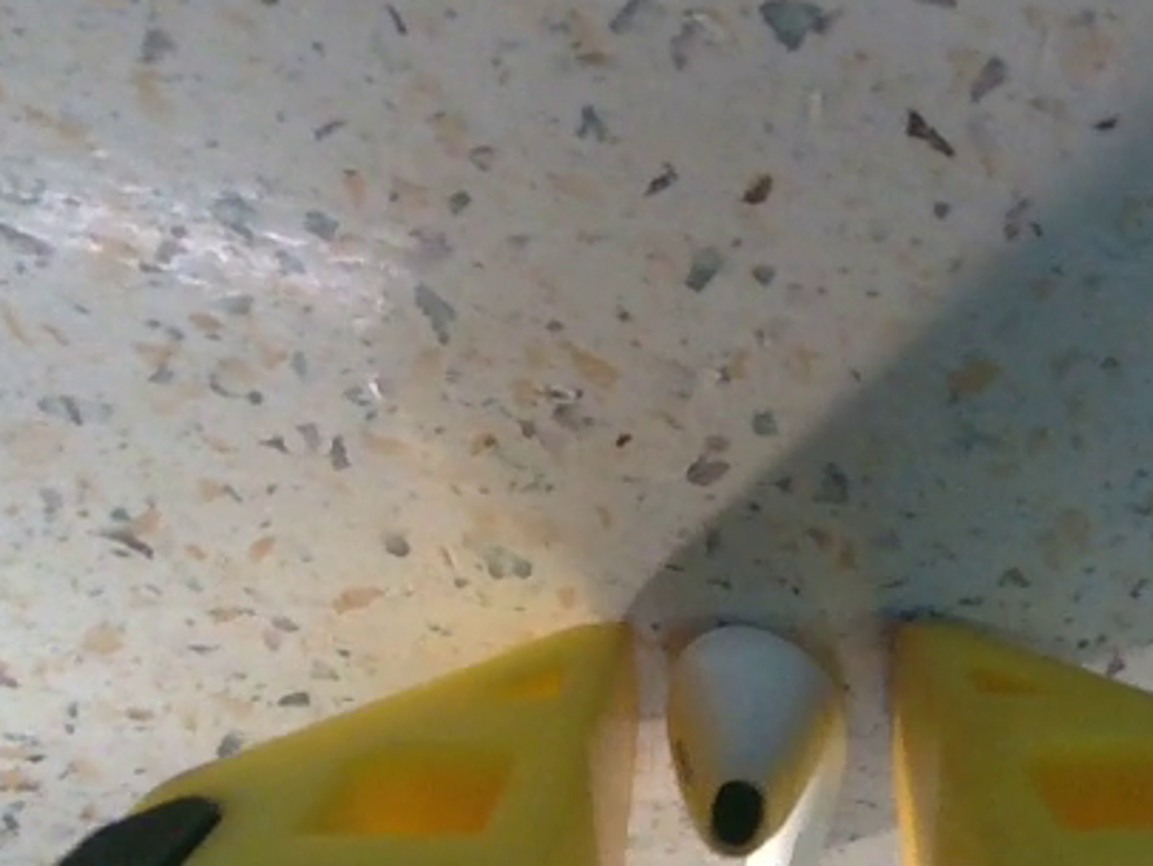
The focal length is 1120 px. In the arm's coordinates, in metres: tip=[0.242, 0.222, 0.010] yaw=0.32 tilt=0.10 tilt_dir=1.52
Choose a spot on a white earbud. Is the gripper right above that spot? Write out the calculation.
White earbud: pixel (745, 719)
Going straight down, the gripper lands at: (761, 682)
Error right in the picture: about -0.002 m
Error up in the picture: about 0.005 m, ignoring height (the point only appears below the landing spot because of the viewpoint)
Picture right, in the arm's axes = (cos(yaw), sin(yaw)) = (cos(0.32), sin(0.32)) = (0.949, 0.315)
Picture up, in the arm's axes = (-sin(yaw), cos(yaw)) = (-0.315, 0.949)
Move = error right * picture right + error up * picture up = -0.002 * (0.949, 0.315) + 0.005 * (-0.315, 0.949) = (-0.003, 0.004) m
Target = tip + move = (0.242, 0.222) + (-0.003, 0.004) = (0.239, 0.226) m
Distance to move = sqrt((-0.003)^2 + 0.004^2) = 0.005 m
Lined up (within 0.02 m)? 0.005 < 0.02, so yes
